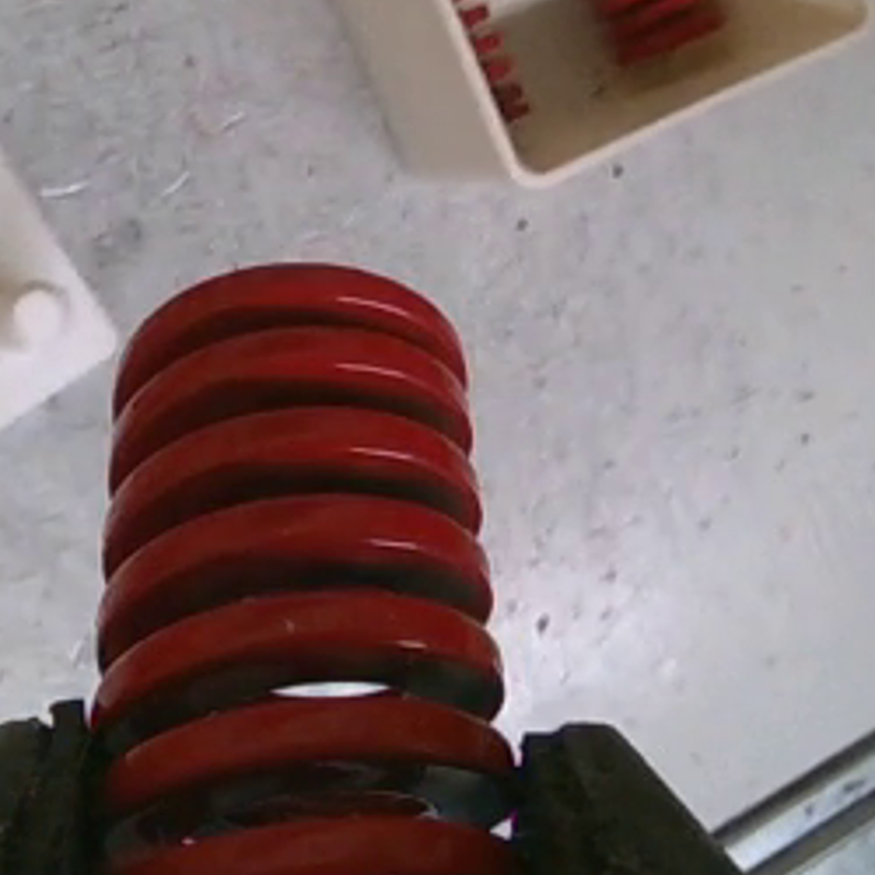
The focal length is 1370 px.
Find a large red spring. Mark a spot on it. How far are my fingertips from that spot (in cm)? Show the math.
Where the fingertips would meet: pixel (326, 801), depth ≈ 9.5 cm
Large red spring: pixel (306, 792), depth ≈ 8.2 cm
Ahead = object depth − fingertip depth = 8.2 − 9.5 = -1.3 cm
Right of the fingertips ≈ -0.1 cm
Down from the fingertips ≈ -0.5 cm
Straight-line distance = √(ahead² + right² + down²) = √((-1.3)² + (-0.1)² + (-0.5)²) = 1.4 cm
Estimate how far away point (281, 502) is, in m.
0.093
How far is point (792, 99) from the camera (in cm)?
40.9
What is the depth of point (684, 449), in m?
0.395
